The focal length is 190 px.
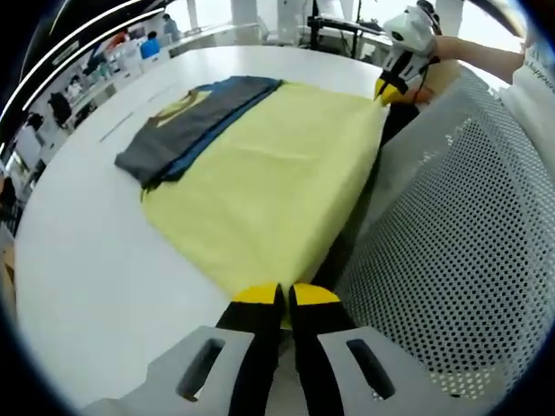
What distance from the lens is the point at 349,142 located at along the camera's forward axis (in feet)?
0.668

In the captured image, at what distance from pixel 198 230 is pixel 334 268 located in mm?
132

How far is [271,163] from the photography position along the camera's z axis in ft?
0.693

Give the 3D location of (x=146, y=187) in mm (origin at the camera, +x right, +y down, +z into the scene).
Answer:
(-179, -27, 216)

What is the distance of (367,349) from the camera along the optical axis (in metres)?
0.048

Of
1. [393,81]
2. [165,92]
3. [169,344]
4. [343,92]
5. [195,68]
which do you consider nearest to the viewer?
[169,344]

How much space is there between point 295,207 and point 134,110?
1.781 ft

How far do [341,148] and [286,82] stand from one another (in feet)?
0.807

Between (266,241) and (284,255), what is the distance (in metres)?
0.025

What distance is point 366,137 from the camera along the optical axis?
20.2 cm

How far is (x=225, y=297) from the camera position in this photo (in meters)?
0.147

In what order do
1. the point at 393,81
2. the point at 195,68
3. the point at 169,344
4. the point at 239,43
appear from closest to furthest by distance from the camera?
the point at 169,344 < the point at 393,81 < the point at 195,68 < the point at 239,43

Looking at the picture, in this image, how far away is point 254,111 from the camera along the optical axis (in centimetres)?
28.0

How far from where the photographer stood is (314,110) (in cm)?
27.3

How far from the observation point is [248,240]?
159 millimetres

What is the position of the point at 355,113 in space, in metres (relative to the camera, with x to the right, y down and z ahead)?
(0.121, -0.148, 0.255)

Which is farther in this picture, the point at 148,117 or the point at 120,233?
the point at 148,117

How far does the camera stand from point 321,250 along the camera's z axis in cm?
13.1

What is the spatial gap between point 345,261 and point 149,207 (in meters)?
0.230

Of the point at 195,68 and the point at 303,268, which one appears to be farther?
the point at 195,68

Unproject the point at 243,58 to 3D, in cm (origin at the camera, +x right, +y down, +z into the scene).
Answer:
(-11.8, -49.7, 48.7)

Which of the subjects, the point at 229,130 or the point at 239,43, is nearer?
the point at 229,130

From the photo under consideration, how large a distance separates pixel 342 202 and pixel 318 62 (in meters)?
0.520
